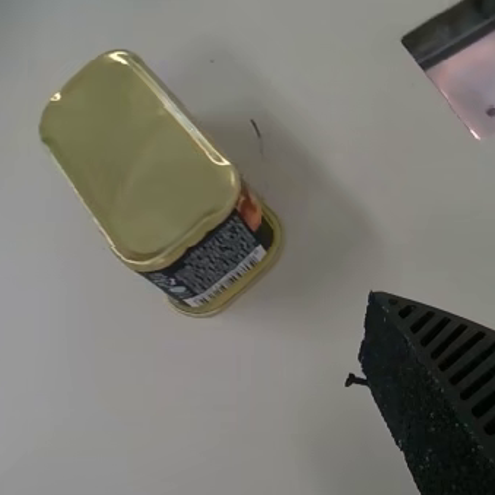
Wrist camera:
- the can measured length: 10.7 cm
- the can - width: 4.9 cm
